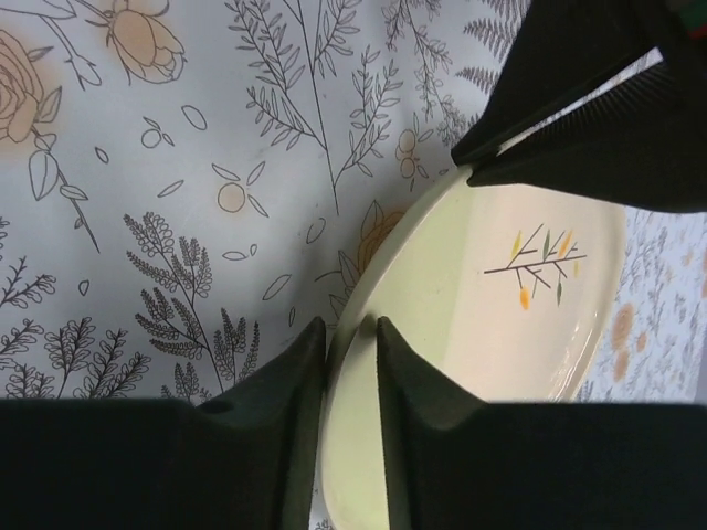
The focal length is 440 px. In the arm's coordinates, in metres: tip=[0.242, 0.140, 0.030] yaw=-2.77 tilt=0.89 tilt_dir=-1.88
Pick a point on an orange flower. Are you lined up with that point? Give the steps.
Orange flower: pixel (20, 85)
Where the gripper would land if lowered straight down: (349, 325)
Error right in the picture ≈ -0.082 m
Error up in the picture ≈ 0.072 m
Picture right, in the arm's axes = (cos(yaw), sin(yaw)) = (cos(-2.77), sin(-2.77)) = (-0.932, -0.363)
Picture up, in the arm's axes = (-sin(yaw), cos(yaw)) = (0.363, -0.932)
Move = error right * picture right + error up * picture up = -0.082 * (-0.932, -0.363) + 0.072 * (0.363, -0.932) = (0.103, -0.037) m
Target = tip + move = (0.242, 0.140) + (0.103, -0.037) = (0.345, 0.103) m
Distance to move = sqrt(0.103^2 + (-0.037)^2) = 0.109 m
Lined up (within 0.02 m)? 0.109 >= 0.02, so no
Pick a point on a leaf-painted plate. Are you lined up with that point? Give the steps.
Leaf-painted plate: pixel (494, 278)
Where the gripper would land if lowered straight down: (349, 325)
Error right in the picture ≈ 0.080 m
Error up in the picture ≈ 0.004 m
Picture right, in the arm's axes = (cos(yaw), sin(yaw)) = (cos(-2.77), sin(-2.77)) = (-0.932, -0.363)
Picture up, in the arm's axes = (-sin(yaw), cos(yaw)) = (0.363, -0.932)
Move = error right * picture right + error up * picture up = 0.080 * (-0.932, -0.363) + 0.004 * (0.363, -0.932) = (-0.073, -0.033) m
Target = tip + move = (0.242, 0.140) + (-0.073, -0.033) = (0.169, 0.107) m
Distance to move = sqrt((-0.073)^2 + (-0.033)^2) = 0.080 m
Lined up (within 0.02 m)? 0.080 >= 0.02, so no
